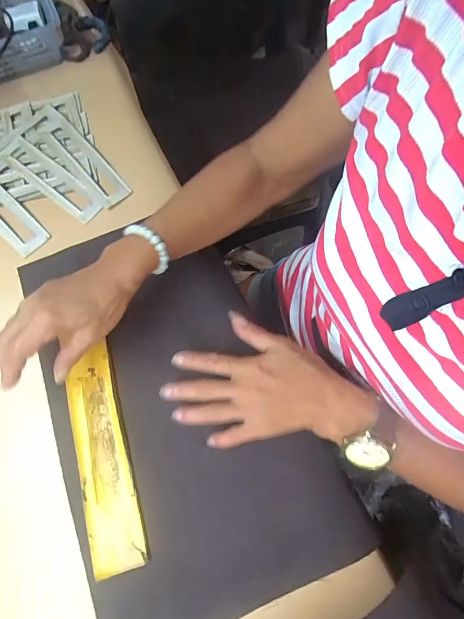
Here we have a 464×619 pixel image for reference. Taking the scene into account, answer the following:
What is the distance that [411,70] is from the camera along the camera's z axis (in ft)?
0.606

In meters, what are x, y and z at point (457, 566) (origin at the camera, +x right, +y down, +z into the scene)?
(0.404, 0.462, 0.646)

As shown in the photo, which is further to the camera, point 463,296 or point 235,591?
point 235,591

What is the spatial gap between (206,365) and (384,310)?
16.1 cm

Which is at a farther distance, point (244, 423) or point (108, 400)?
point (108, 400)

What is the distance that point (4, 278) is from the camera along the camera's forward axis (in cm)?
41.7

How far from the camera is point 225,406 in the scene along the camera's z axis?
12.25 inches

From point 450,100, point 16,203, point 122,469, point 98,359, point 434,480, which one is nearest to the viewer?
point 450,100

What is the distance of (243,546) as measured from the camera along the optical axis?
315 millimetres

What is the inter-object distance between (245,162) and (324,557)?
0.358 m

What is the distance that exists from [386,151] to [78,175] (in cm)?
36.4

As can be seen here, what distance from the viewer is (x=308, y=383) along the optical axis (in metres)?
0.295

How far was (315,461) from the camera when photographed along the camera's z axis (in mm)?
357

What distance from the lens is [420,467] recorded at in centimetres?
27.9

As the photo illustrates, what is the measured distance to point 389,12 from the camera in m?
0.183

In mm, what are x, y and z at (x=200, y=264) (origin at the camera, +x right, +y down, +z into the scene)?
(-35, -50, 386)

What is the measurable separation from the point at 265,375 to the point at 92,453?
0.181 m

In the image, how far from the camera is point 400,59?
0.187 metres

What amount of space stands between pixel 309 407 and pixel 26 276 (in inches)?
13.42

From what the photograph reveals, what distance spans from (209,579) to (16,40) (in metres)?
0.643

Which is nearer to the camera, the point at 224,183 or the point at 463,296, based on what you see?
the point at 463,296

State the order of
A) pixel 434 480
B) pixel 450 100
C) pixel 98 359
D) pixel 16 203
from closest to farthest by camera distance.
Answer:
pixel 450 100 → pixel 434 480 → pixel 98 359 → pixel 16 203

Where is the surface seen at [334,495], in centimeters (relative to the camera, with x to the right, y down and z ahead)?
(9.7, 17.6, 33.7)
